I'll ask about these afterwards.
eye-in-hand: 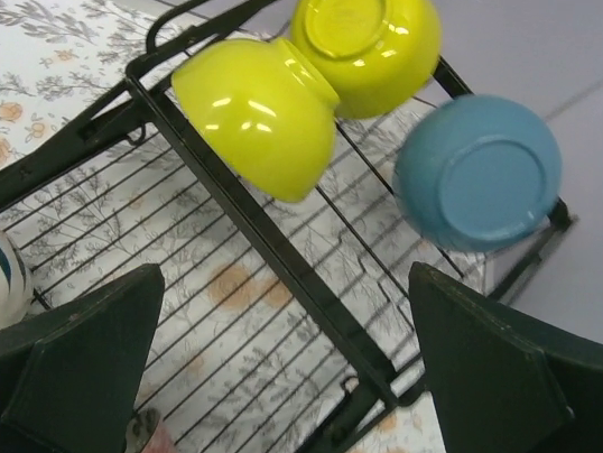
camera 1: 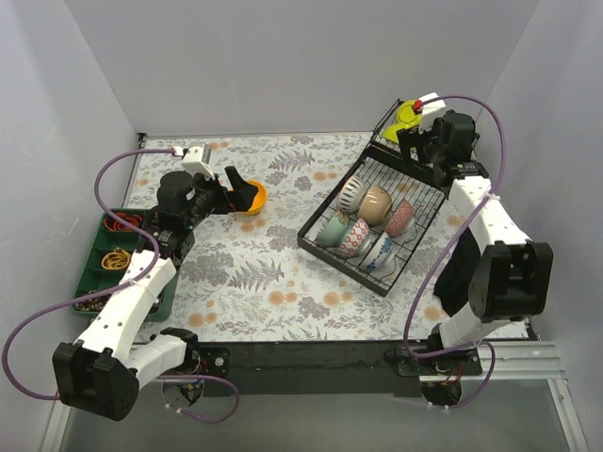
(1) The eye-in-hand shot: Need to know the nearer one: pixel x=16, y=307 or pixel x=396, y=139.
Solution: Pixel x=16, y=307
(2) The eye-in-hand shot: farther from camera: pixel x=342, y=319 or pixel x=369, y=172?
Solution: Pixel x=369, y=172
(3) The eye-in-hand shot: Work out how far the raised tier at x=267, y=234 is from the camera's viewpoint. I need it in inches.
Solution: 10.2 inches
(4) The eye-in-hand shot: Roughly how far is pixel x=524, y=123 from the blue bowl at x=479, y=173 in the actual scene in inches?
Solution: 1.8 inches
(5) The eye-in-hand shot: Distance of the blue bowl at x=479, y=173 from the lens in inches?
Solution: 11.3 inches
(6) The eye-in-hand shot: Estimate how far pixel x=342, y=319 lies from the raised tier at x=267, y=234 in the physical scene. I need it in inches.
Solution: 2.6 inches
